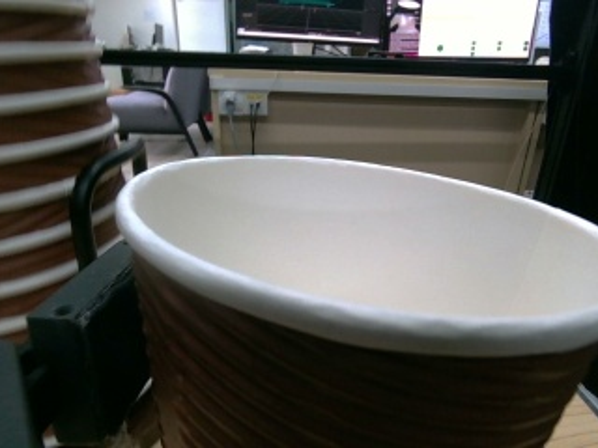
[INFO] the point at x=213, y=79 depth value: 1.40 m.
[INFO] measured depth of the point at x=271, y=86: 1.41 m.
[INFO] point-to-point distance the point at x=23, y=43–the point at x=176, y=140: 3.59 m.
